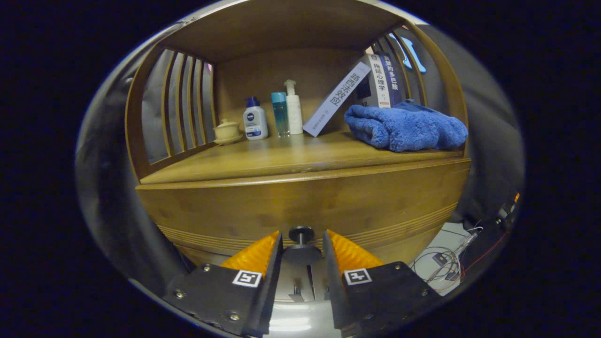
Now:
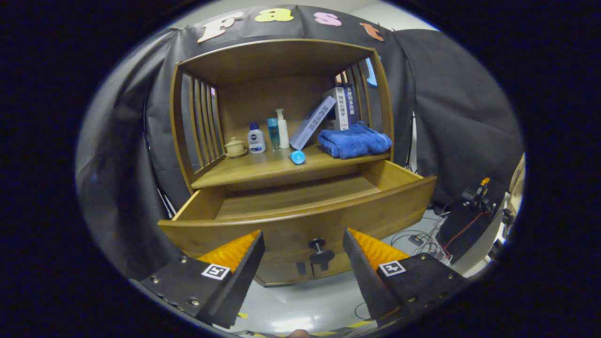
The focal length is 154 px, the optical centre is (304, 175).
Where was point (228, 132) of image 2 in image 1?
[224, 114]
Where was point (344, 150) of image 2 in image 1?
[401, 133]
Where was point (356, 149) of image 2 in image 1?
[422, 135]
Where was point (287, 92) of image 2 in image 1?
[302, 64]
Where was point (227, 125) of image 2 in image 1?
[224, 105]
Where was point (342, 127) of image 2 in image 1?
[381, 106]
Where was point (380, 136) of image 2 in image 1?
[452, 120]
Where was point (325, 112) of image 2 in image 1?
[355, 82]
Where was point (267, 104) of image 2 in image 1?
[275, 79]
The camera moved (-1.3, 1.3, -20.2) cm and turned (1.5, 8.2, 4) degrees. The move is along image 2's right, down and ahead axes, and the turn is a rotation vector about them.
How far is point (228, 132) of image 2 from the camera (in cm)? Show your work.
Match in image 1: (224, 114)
Lens distortion: too large to triangulate
Estimated depth: about 59.9 cm
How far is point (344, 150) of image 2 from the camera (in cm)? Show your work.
Match in image 1: (401, 133)
Lens distortion: too large to triangulate
Estimated depth: about 35.6 cm
